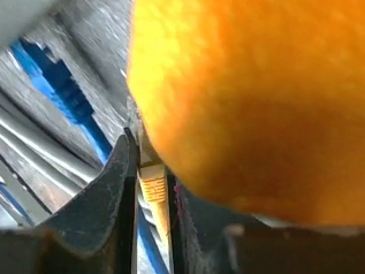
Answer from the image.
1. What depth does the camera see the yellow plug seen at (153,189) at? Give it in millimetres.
128 millimetres from the camera.
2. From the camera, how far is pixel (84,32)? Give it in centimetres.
That's 13.8 centimetres.
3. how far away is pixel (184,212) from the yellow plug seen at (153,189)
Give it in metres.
Just about 0.041 metres.
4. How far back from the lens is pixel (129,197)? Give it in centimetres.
Looks like 9.9 centimetres.
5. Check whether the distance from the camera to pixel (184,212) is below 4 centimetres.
nope
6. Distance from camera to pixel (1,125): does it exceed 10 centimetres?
yep
